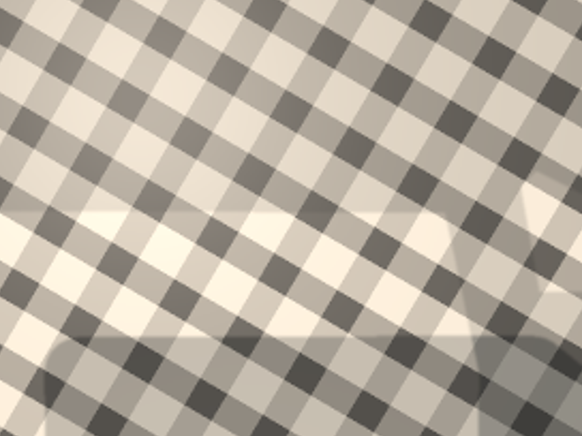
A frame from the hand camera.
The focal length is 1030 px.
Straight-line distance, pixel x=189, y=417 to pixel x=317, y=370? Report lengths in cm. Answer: 2.1 cm.
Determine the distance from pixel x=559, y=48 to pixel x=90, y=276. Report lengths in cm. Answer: 8.1 cm.
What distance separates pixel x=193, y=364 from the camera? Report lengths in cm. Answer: 16.0 cm.
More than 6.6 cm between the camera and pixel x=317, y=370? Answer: Yes.
